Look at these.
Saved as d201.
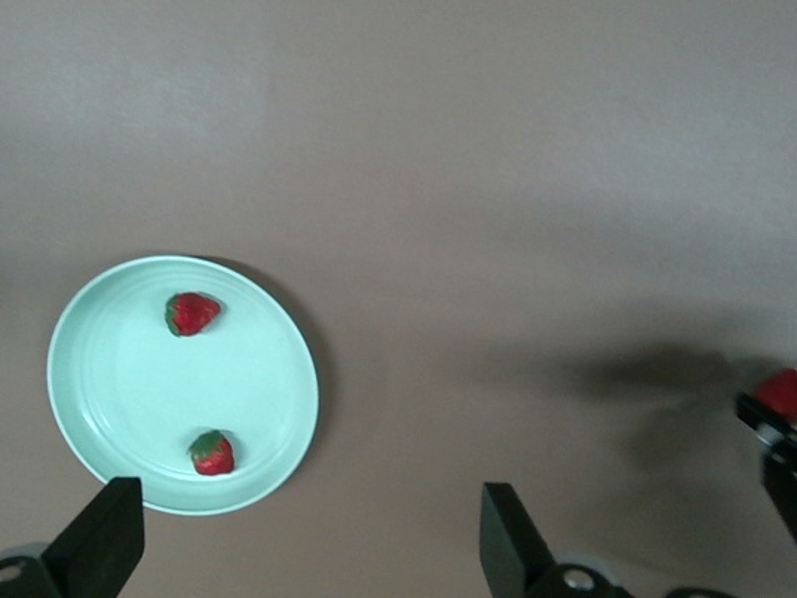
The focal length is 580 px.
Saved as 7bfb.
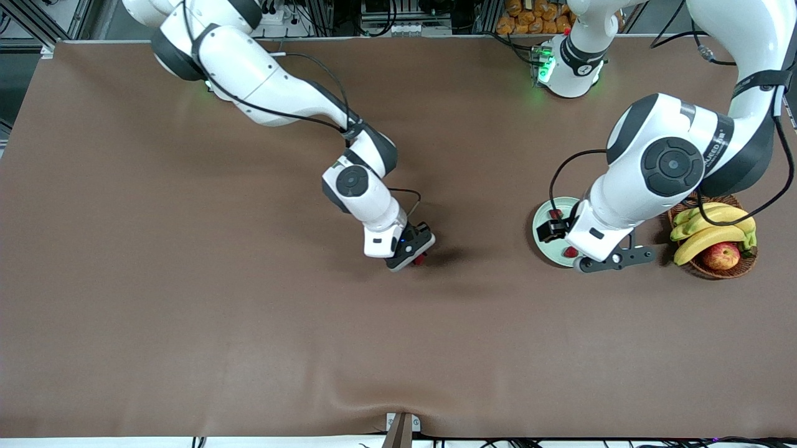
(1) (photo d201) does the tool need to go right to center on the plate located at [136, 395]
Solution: no
